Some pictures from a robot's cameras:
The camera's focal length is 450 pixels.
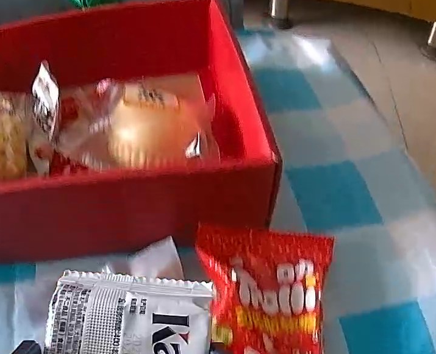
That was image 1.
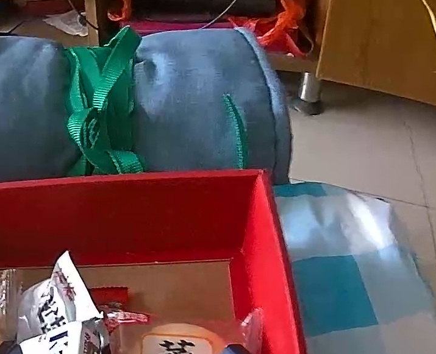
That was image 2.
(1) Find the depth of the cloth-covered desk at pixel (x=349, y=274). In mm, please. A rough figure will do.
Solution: 289
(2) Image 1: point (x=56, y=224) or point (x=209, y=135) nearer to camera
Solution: point (x=56, y=224)
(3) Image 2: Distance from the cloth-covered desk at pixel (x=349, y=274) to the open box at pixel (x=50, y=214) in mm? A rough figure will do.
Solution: 195
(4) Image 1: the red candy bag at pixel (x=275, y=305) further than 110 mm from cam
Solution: yes
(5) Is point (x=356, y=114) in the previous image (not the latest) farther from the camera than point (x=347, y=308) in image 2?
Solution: yes
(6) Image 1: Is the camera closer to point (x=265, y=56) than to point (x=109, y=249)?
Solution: no
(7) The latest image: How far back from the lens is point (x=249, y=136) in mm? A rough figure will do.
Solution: 322
